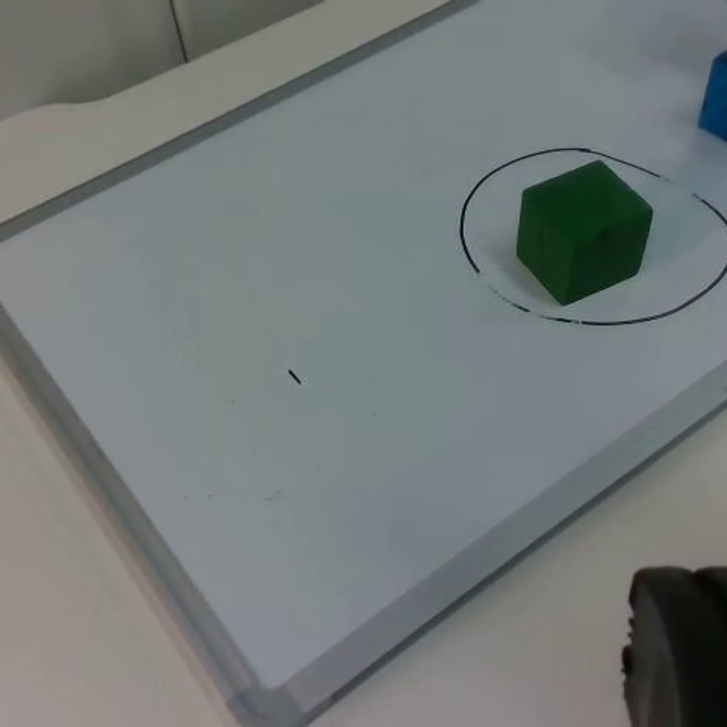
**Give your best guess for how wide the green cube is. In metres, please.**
The breadth of the green cube is about 0.074 m.

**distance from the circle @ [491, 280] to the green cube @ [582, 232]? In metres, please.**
The green cube lies at a distance from the circle of about 0.068 m.

